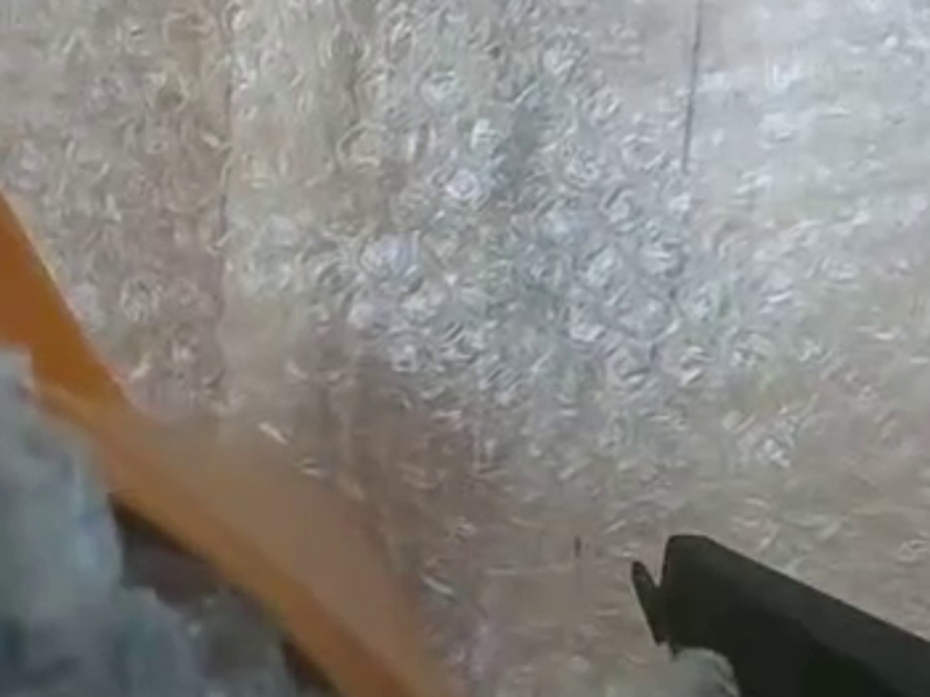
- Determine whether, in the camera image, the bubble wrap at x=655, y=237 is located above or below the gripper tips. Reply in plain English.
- The bubble wrap at x=655, y=237 appears above the gripper tips in the camera image.
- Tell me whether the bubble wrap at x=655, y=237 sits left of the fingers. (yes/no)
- No
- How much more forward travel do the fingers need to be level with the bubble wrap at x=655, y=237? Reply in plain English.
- Counting only the direction the gripper points, the bubble wrap at x=655, y=237 is ahead of the jaw tips by 2.1 inches.
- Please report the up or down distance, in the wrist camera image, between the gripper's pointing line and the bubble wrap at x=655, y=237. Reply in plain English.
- The TCP, moving up or down in the tool frame to center on the bubble wrap at x=655, y=237, needs to go 1.3 inches up.
